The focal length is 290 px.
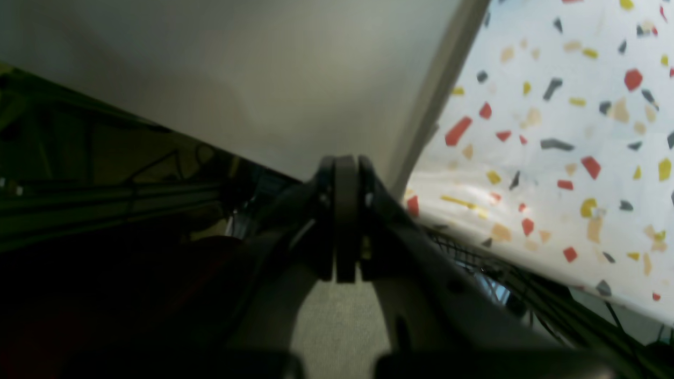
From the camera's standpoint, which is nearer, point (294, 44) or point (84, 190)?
point (294, 44)

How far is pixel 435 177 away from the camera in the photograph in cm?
17.9

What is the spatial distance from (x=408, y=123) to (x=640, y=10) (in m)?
0.15

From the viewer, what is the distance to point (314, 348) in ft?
3.34

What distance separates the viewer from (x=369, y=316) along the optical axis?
3.235 feet

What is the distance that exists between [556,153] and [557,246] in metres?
0.06

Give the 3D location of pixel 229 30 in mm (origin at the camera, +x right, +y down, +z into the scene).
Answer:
(-72, -107, 197)

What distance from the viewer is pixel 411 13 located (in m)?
0.18

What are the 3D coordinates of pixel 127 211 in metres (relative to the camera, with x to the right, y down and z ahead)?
(-0.321, 0.033, 0.450)

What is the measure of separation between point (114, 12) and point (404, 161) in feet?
0.74

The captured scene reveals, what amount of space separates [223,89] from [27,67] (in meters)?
0.15

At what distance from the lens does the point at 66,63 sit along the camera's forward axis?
21.2 centimetres

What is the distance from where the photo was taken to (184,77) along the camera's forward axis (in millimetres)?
202

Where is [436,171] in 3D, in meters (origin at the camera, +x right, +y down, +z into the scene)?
(0.062, -0.011, 0.180)

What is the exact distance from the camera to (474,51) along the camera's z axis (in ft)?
0.56

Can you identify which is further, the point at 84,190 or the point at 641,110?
the point at 84,190

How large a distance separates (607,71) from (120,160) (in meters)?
1.31

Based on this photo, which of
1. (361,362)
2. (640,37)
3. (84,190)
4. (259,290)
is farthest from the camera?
(361,362)

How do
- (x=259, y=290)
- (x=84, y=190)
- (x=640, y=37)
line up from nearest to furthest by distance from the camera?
(x=259, y=290)
(x=640, y=37)
(x=84, y=190)

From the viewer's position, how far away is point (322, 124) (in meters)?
0.20

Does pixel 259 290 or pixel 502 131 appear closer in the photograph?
pixel 259 290

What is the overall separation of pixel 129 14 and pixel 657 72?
34.5 centimetres

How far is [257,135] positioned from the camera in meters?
0.20
